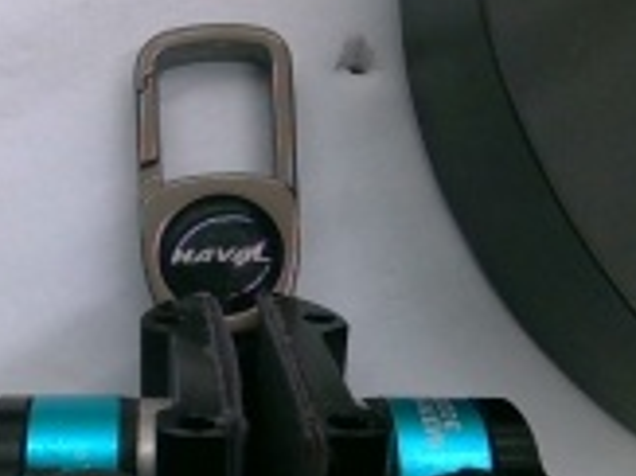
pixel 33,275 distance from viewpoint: 112 millimeters
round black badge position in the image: 224,255
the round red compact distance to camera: Not in this picture
